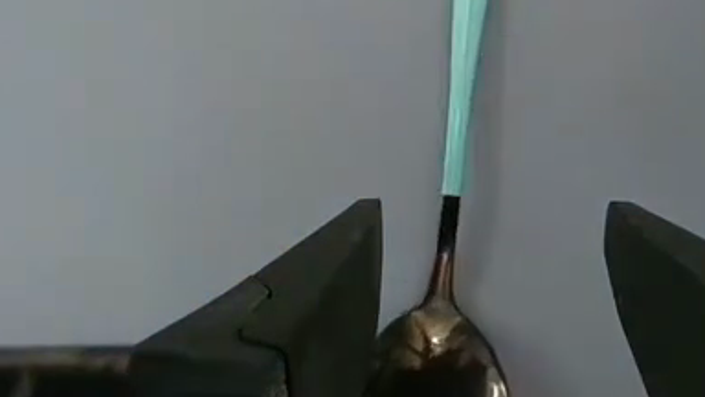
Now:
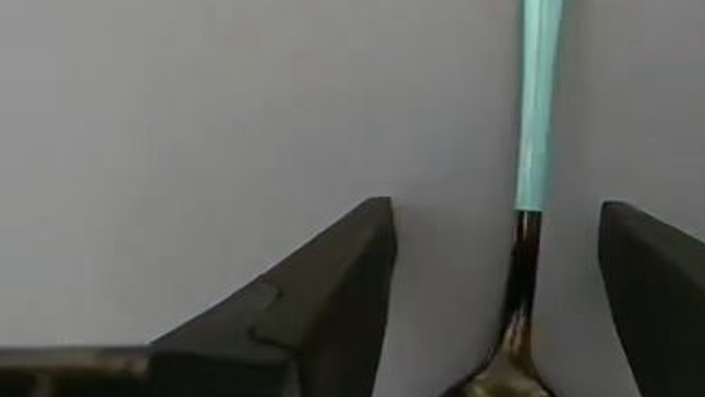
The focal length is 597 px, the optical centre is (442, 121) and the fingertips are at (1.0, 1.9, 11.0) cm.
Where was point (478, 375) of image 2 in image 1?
[417, 308]
